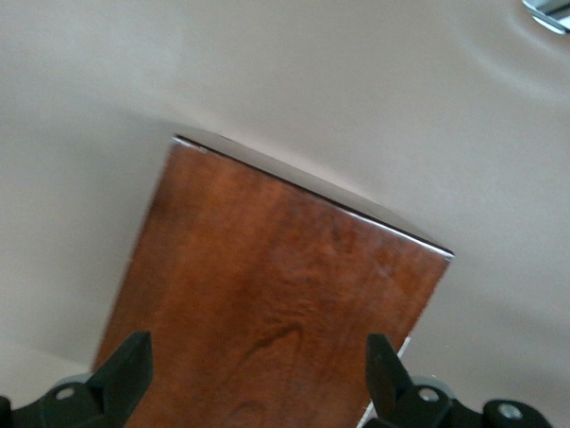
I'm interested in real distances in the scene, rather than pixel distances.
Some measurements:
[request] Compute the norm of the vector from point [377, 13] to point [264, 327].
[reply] 41 centimetres
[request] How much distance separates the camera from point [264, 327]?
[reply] 33 centimetres
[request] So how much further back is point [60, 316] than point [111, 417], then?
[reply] 43 centimetres
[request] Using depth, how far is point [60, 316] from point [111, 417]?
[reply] 52 centimetres
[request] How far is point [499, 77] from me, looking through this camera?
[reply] 50 centimetres
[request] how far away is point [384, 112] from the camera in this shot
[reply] 50 centimetres
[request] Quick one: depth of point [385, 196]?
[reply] 52 centimetres
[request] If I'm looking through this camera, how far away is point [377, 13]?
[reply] 47 centimetres
